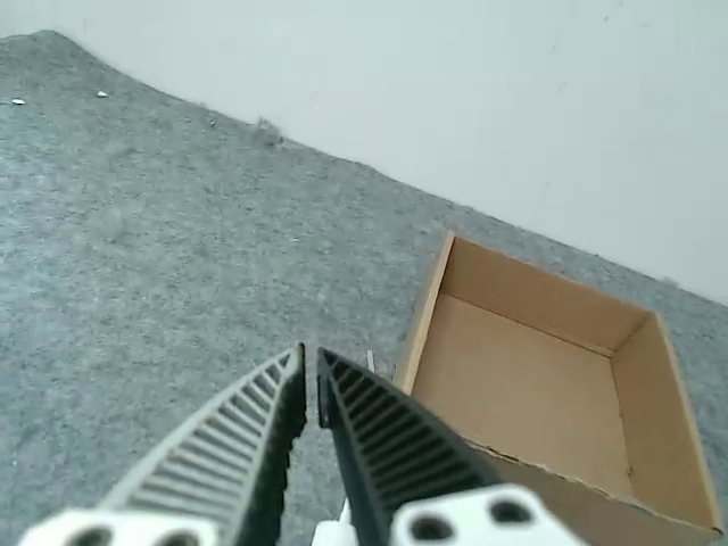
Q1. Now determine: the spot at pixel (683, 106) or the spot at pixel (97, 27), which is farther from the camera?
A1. the spot at pixel (97, 27)

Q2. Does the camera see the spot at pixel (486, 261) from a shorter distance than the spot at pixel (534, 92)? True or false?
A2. true

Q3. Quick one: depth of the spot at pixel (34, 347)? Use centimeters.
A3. 26.8 centimetres

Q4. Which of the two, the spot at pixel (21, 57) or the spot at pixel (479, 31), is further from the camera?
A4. the spot at pixel (21, 57)

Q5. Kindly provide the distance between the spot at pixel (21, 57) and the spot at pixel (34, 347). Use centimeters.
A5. 35.3 centimetres

